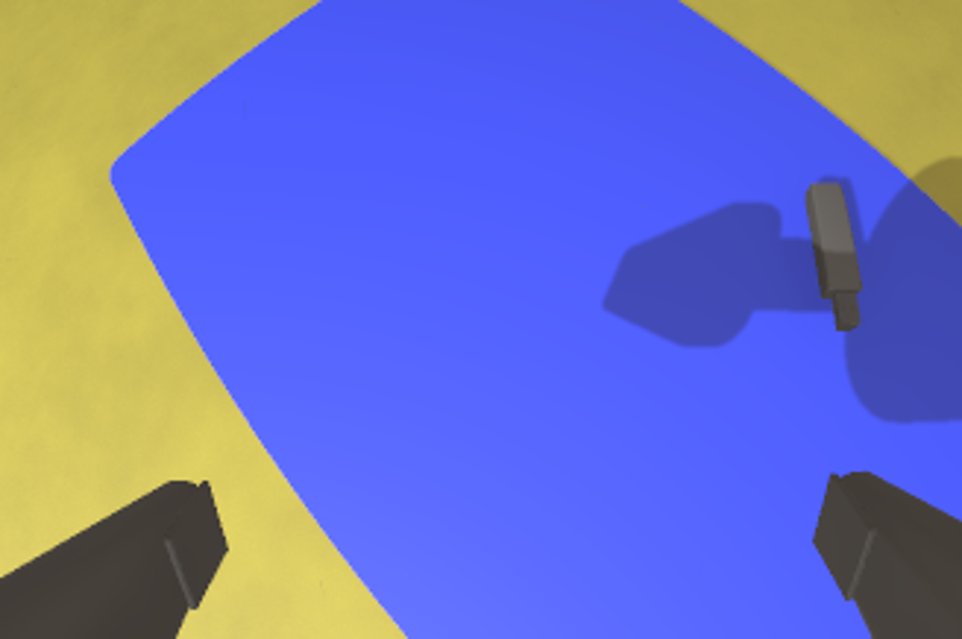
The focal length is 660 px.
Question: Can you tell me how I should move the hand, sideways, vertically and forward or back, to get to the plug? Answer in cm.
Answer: Move 10.8 cm right, 1.8 cm up and 11.2 cm forward.

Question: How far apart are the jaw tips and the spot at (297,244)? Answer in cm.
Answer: Roughly 16.7 cm.

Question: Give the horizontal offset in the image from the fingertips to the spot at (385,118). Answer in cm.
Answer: From here, 5.3 cm left.

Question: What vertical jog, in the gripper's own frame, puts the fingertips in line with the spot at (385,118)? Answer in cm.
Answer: Moving 5.7 cm up aligns it.

